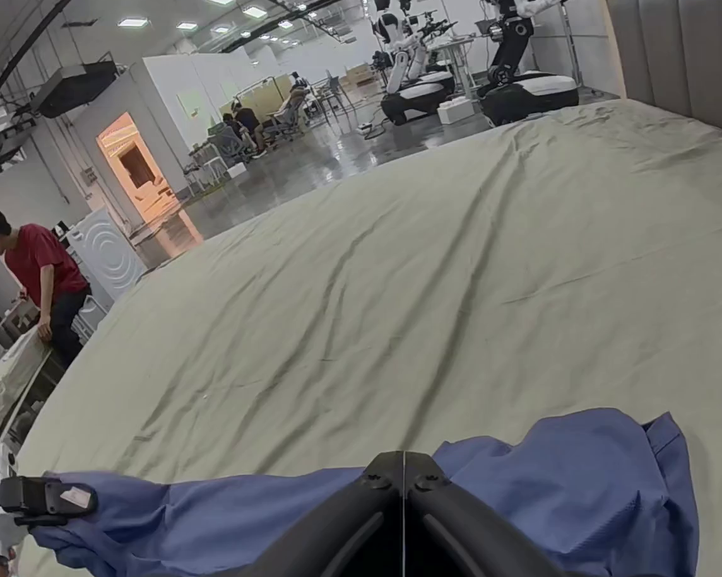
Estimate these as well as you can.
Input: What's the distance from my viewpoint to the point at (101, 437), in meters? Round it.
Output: Its depth is about 0.51 m.
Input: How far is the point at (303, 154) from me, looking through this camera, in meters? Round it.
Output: 4.81 m, roughly.
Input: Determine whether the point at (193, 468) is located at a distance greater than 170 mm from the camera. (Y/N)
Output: Y
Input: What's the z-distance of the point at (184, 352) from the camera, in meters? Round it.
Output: The point at (184, 352) sits about 0.61 m away.
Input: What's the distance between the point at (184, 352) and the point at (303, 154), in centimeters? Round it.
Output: About 467 cm apart.
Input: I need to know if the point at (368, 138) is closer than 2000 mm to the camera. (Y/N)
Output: N
